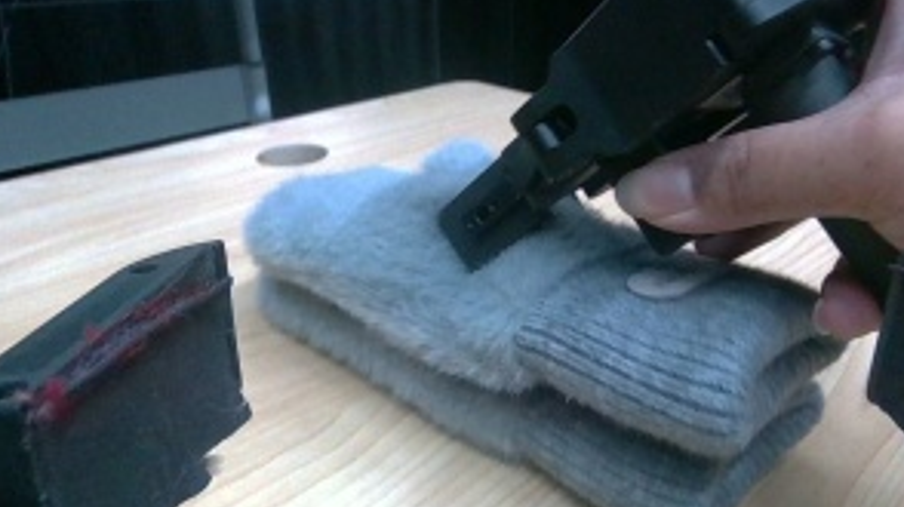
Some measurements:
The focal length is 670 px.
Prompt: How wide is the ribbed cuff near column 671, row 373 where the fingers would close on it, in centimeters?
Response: 7 centimeters, roughly.

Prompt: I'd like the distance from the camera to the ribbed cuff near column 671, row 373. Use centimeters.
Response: Approximately 16 centimeters.

